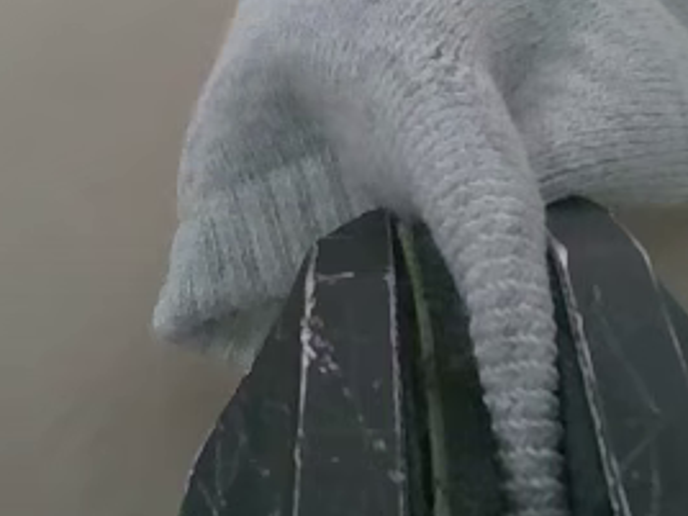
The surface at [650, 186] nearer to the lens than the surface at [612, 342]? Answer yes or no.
No.
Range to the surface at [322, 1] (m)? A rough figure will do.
Roughly 0.09 m.
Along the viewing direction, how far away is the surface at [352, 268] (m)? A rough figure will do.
0.07 m.
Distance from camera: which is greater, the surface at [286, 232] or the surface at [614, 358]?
The surface at [286, 232], it's more distant.
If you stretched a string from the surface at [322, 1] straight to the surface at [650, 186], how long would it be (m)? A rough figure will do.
Approximately 0.04 m.
